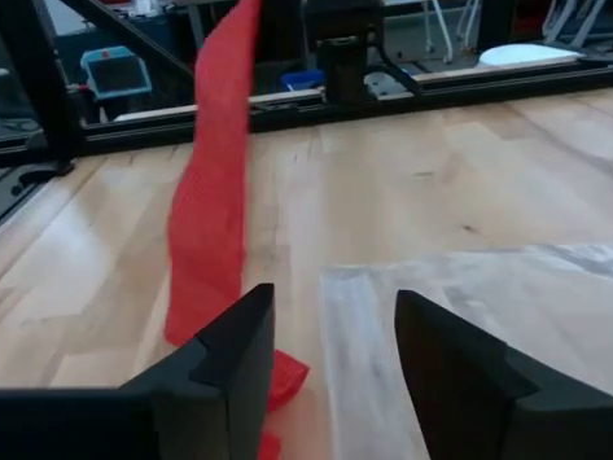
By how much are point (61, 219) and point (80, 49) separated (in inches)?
80.39

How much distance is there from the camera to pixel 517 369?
0.07m

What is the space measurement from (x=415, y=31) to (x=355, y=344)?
4861mm

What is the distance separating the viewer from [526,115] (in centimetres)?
46.2

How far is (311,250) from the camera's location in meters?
0.29

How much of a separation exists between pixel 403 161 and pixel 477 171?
68 mm

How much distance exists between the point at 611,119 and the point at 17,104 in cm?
275.1

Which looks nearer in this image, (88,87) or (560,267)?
(560,267)

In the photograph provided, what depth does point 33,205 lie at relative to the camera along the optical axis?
1.345 ft

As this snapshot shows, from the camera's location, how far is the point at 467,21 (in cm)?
422.3

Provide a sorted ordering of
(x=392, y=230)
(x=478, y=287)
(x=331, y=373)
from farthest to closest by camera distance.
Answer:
(x=392, y=230) > (x=478, y=287) > (x=331, y=373)

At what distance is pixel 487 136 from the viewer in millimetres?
426

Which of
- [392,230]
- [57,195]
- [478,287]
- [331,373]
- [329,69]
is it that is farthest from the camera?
[329,69]

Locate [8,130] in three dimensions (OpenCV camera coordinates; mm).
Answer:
(-1715, -575, 2368)

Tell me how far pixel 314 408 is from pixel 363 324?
0.185ft

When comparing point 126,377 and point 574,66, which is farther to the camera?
point 574,66

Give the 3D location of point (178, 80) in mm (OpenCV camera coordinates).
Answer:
(-148, -172, 482)

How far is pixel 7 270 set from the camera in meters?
0.31

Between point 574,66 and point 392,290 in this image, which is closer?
point 392,290

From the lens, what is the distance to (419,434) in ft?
0.57

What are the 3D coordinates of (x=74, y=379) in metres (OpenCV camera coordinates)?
(-0.122, 0.078, 0.217)

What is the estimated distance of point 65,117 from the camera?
492 mm

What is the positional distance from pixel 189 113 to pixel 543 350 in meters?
0.49
